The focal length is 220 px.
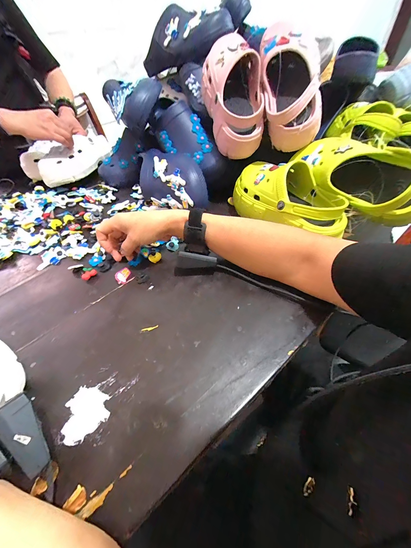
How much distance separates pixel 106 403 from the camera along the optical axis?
26.9cm

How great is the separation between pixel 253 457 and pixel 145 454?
0.170 meters

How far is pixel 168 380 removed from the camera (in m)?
0.281

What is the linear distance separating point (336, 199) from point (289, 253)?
0.151 m

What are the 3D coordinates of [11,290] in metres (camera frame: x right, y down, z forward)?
(-0.363, 0.030, 0.407)

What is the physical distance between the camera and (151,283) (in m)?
0.389

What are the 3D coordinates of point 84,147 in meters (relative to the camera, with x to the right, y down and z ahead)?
(-0.361, -0.378, 0.650)

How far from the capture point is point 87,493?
21.7 cm

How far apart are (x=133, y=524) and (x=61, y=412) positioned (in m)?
0.141

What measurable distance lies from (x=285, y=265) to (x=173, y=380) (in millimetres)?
226

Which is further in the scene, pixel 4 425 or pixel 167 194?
pixel 167 194

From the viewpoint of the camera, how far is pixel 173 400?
266 millimetres

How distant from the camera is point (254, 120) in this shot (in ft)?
1.398

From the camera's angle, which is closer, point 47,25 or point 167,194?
point 167,194

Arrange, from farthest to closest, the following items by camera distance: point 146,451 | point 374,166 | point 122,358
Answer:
point 374,166 > point 122,358 > point 146,451

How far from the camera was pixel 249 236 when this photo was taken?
335 mm

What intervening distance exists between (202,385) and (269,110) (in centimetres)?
48.7

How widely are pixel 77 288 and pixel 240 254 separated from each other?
0.299m

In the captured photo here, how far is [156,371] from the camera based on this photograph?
290mm

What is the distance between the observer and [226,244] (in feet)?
1.147

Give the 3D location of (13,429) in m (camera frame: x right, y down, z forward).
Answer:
(-0.171, 0.138, 0.193)

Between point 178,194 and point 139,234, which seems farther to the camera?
point 178,194

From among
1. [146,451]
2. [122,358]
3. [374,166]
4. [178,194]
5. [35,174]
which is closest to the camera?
[146,451]
